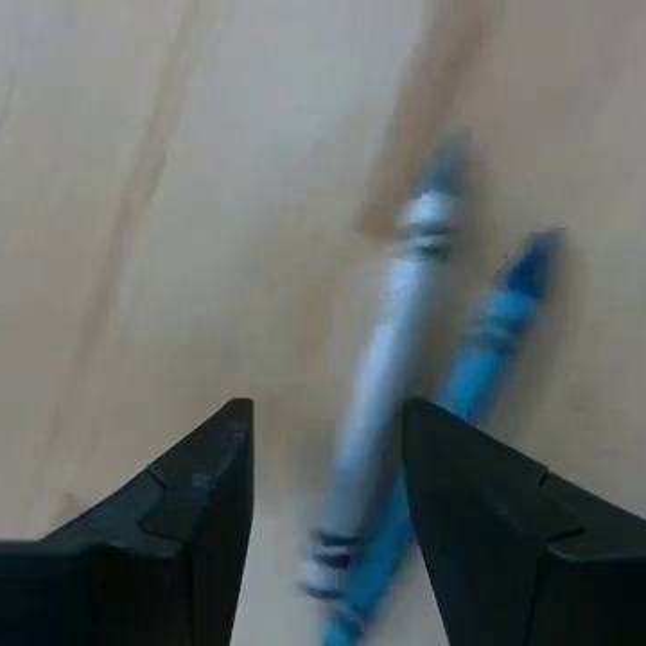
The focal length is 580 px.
Is the pixel column number of the blue crayon at <480, 368> lower than that of the image's centre column?
[a] no [b] yes
Answer: [a]
To bring the grey crayon at <383, 386> toward the blue crayon at <480, 368>, should the gripper drag it leftward in the image?
[a] yes [b] no
Answer: [b]
